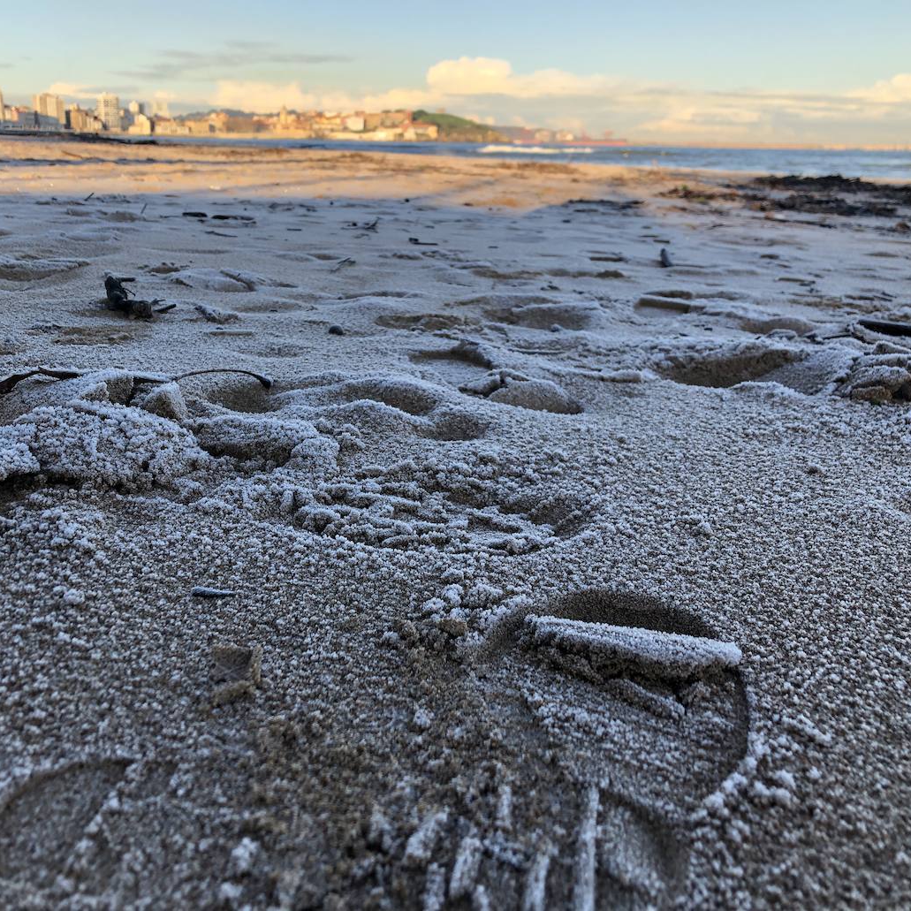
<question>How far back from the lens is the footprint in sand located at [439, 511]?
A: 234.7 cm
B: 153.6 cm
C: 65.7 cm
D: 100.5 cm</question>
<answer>C: 65.7 cm</answer>
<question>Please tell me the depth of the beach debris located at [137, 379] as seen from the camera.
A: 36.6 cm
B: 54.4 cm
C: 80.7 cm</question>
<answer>C: 80.7 cm</answer>
